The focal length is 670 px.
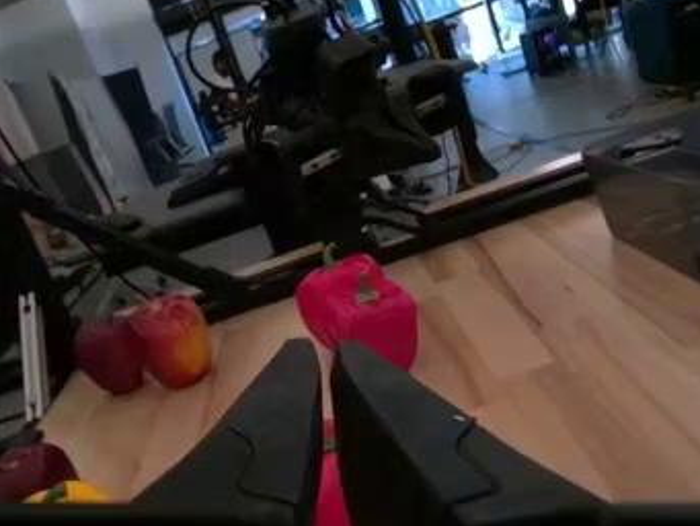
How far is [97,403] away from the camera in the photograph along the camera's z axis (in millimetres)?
661

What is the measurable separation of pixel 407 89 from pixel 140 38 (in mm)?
4795

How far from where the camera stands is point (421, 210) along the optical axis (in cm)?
84.1

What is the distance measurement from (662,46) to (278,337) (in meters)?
4.792

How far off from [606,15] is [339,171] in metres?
5.083

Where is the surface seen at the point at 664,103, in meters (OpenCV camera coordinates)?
(1.888, -0.971, 4.315)

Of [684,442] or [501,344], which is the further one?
[501,344]

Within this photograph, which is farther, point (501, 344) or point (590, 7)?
point (590, 7)

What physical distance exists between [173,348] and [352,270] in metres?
0.183

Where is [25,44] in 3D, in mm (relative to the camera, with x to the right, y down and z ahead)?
(-2339, -1580, 4558)

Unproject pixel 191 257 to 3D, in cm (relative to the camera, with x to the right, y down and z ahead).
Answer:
(-27.9, -0.9, 115.5)

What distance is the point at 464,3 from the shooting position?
196.65 inches

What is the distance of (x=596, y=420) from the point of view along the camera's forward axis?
1.334ft

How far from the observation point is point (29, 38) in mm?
4568

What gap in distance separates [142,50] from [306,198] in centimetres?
477.3

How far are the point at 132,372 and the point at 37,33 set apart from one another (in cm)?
477.9

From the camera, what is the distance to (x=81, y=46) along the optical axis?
4715 mm

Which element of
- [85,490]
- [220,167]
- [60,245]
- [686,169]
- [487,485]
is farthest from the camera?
[220,167]

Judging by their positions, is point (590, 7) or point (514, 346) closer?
point (514, 346)

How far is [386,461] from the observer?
75mm

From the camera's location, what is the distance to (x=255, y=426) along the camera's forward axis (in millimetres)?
74

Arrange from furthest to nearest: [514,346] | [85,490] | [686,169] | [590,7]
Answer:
[590,7] > [686,169] > [514,346] > [85,490]

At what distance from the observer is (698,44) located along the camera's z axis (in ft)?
15.103
